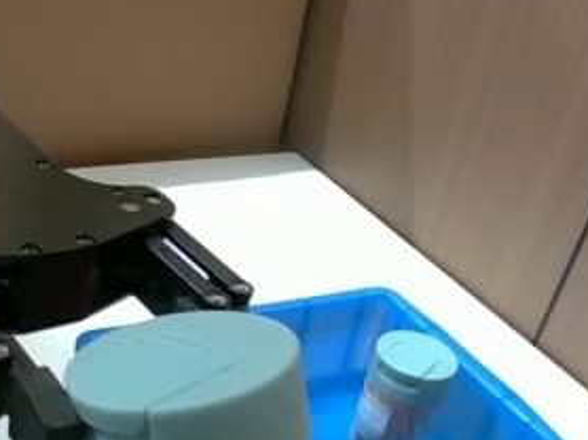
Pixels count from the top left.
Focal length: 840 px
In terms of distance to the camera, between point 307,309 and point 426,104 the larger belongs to point 426,104.
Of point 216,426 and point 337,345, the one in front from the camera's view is point 216,426.
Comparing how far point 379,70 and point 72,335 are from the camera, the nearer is point 72,335.
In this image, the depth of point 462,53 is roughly 76 centimeters.
